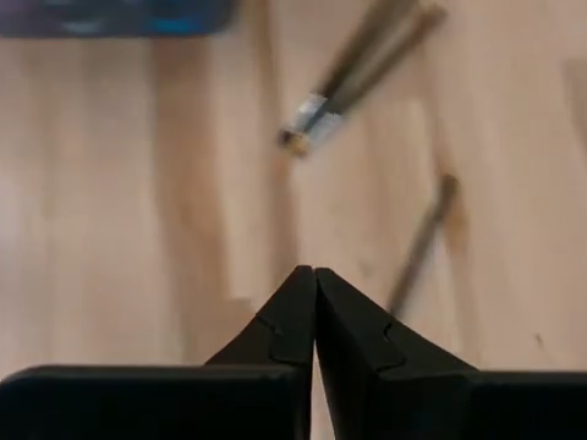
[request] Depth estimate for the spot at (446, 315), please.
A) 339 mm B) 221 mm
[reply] B)
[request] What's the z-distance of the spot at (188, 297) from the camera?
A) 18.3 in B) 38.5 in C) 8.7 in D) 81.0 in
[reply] C)
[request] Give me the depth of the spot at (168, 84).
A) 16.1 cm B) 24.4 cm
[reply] B)
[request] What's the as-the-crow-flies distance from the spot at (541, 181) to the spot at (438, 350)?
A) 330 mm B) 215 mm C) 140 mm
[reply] B)
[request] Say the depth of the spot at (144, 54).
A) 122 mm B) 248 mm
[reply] B)
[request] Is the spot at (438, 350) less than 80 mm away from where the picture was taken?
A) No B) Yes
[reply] B)
